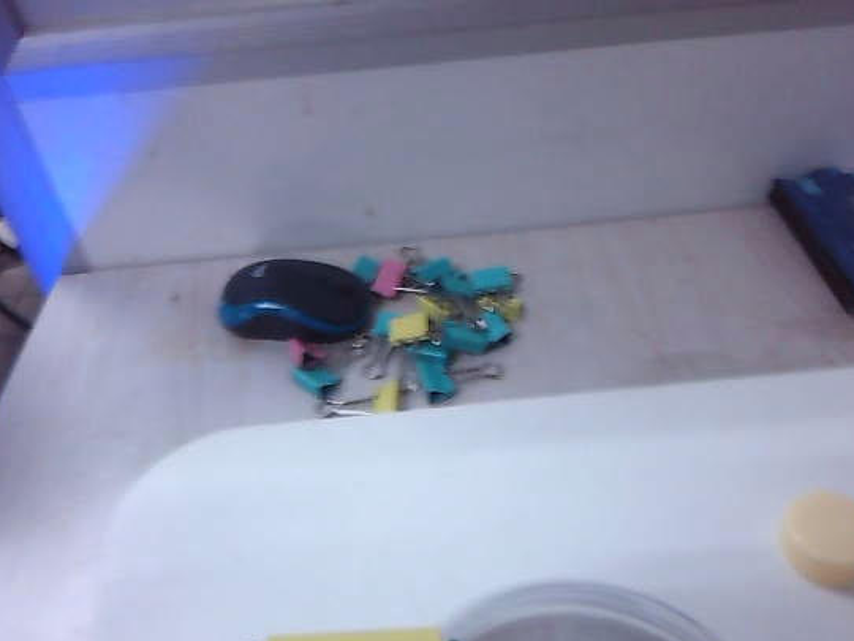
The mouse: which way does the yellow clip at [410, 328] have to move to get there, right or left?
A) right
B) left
B
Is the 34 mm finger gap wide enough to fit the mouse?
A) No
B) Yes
A
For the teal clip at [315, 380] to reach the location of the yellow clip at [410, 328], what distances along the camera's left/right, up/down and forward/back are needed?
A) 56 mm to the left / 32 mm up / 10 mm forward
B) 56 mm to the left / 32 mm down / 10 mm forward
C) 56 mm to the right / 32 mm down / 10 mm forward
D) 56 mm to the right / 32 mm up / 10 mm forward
D
